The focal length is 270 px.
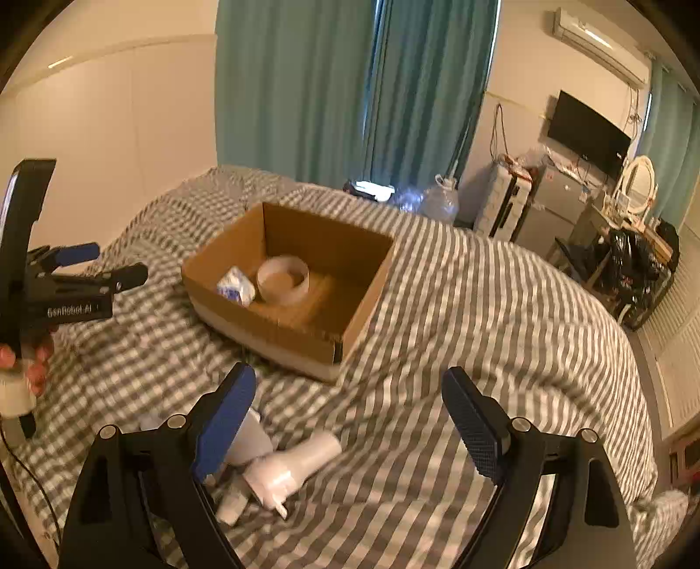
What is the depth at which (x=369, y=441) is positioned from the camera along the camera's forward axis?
0.755 feet

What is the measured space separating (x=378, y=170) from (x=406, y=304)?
7.268 ft

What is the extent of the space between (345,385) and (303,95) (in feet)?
4.965

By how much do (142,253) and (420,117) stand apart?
7.339 feet

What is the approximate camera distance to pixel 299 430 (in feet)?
0.868

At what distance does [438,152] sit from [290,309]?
215.7 cm

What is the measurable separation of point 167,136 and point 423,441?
973 millimetres

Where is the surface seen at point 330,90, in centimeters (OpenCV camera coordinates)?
(-12.7, -129.9, 136.5)

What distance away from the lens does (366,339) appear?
367 millimetres

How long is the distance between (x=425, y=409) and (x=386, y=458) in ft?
0.215

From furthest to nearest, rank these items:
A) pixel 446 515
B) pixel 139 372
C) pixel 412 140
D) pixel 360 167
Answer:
pixel 360 167 > pixel 412 140 > pixel 139 372 > pixel 446 515

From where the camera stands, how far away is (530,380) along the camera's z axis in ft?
0.770

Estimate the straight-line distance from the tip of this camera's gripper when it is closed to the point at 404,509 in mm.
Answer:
127

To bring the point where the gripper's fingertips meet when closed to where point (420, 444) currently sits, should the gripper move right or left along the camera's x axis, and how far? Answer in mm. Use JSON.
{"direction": "right", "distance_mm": 58}

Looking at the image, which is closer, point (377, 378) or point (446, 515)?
point (446, 515)

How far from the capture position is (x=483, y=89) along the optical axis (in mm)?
1441

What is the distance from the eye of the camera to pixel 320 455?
22.0 centimetres

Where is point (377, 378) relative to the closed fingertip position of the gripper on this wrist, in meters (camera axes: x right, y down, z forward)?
(0.032, 0.065, 0.181)

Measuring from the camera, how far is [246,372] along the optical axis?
0.100 metres

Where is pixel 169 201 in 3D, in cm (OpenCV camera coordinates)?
(-39.2, -19.9, 46.7)

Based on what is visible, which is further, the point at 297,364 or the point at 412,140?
the point at 412,140

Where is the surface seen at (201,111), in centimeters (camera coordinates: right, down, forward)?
(-51.5, -63.2, 67.4)

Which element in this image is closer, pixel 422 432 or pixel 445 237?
pixel 422 432

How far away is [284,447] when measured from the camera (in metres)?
0.251

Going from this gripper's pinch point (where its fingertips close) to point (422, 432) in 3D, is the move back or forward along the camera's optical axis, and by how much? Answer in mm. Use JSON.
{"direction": "forward", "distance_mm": 82}

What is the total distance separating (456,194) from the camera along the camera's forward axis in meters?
1.621

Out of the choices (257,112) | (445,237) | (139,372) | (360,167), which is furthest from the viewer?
(360,167)
